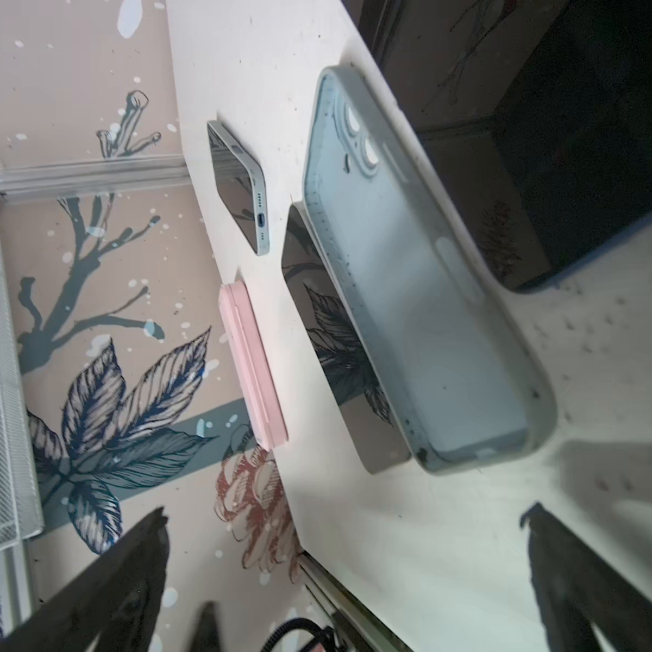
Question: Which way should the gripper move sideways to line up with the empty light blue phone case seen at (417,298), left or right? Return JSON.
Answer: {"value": "right"}

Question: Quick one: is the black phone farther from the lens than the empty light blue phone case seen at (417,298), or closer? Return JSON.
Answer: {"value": "farther"}

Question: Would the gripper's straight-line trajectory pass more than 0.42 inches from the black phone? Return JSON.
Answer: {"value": true}

